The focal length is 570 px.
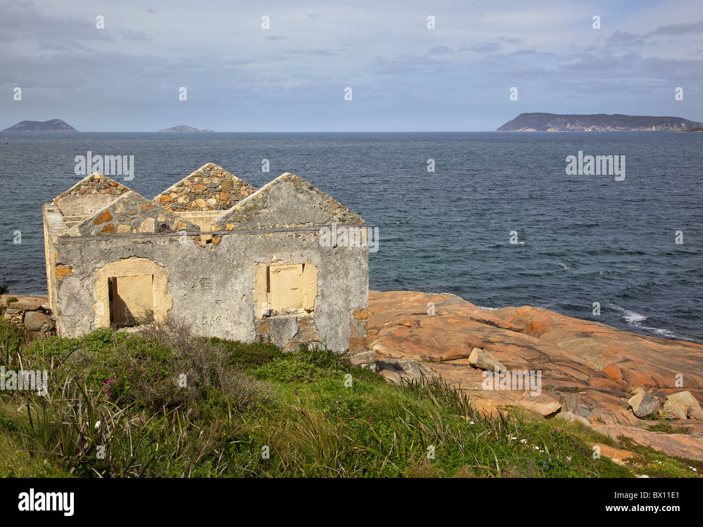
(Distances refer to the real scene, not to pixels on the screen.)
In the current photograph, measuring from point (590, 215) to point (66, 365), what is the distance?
55.7 meters

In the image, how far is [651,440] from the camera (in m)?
12.2

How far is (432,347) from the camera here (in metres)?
18.8

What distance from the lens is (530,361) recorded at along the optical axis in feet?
59.4

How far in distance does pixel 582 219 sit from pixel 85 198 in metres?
49.3

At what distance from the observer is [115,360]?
9849 mm

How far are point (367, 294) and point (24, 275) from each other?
27.6m

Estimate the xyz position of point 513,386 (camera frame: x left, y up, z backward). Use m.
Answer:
(-4.48, -3.40, -15.73)

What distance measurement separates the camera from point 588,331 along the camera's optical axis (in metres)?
21.4

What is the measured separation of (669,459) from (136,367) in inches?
398

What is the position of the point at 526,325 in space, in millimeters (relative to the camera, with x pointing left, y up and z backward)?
(-7139, -2534, -23172)

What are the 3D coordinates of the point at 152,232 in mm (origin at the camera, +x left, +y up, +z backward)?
(4425, 693, -12574)

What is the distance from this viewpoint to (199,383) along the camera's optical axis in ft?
33.5

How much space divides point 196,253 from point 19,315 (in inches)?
252

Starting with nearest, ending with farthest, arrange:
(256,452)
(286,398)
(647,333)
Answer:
(256,452)
(286,398)
(647,333)

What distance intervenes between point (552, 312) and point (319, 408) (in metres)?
16.2

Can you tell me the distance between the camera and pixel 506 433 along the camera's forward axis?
10184 mm

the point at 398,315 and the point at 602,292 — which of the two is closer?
the point at 398,315

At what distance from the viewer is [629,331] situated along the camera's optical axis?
27.9m

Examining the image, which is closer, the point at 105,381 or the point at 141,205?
the point at 105,381

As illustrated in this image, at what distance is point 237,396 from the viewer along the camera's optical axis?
9.78 m

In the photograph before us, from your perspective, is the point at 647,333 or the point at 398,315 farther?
the point at 647,333

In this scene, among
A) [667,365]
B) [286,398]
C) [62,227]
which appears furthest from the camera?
[667,365]
